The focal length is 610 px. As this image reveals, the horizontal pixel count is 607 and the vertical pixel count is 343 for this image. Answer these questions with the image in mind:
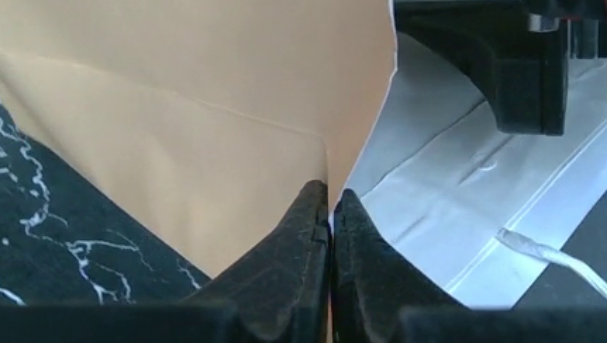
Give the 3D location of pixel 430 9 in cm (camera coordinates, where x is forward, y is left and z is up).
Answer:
(20.6, -4.4, 5.7)

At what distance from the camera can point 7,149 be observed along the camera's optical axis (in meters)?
0.360

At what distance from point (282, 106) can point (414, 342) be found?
0.122m

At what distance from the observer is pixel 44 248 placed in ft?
1.232

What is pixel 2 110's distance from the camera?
35.7cm

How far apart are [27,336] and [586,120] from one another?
227 mm

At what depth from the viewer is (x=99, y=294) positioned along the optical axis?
391mm

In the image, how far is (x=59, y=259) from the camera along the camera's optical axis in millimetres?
379

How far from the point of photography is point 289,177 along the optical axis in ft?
0.503

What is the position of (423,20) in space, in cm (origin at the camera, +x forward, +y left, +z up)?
(20.8, -4.2, 5.3)

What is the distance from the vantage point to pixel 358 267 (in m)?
0.092

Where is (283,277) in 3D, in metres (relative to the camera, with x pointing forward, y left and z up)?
(0.088, 0.003, -0.015)

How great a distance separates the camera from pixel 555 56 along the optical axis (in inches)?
5.81

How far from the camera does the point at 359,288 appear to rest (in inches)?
3.27
